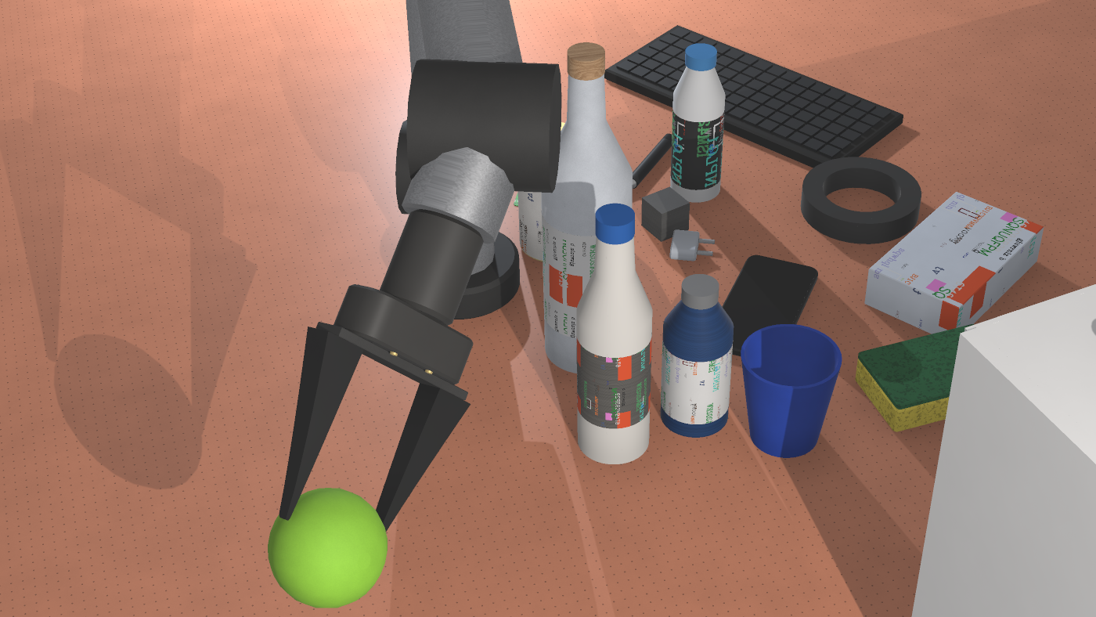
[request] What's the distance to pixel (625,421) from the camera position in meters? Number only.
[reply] 1.38
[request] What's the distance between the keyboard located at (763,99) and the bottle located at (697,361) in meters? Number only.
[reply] 0.52
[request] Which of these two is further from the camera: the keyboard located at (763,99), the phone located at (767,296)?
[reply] keyboard
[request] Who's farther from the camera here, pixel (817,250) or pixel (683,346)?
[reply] pixel (817,250)
